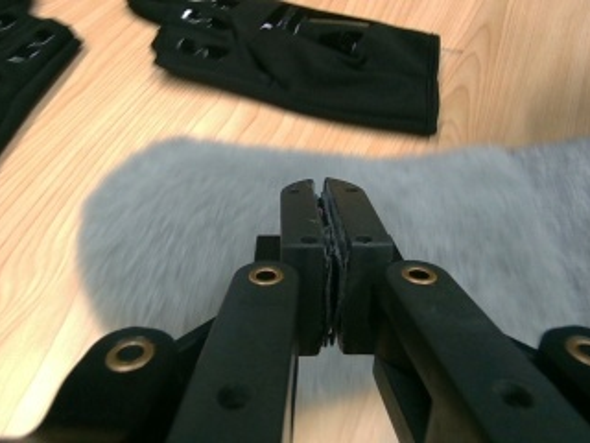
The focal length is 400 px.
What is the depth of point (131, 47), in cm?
26.9
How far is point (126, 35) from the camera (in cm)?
27.4
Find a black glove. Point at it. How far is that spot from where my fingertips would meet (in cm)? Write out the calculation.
Where the fingertips would meet: at (327, 228), depth ≈ 11.2 cm
Black glove: at (343, 69), depth ≈ 25.3 cm
Ahead = object depth − fingertip depth = 25.3 − 11.2 = 14.1 cm
Right of the fingertips ≈ 2.3 cm
Down from the fingertips ≈ -9.9 cm
Total distance = √(ahead² + right² + down²) = √(14.1² + 2.3² + (-9.9)²) = 17.4 cm
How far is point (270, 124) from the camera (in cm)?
24.5
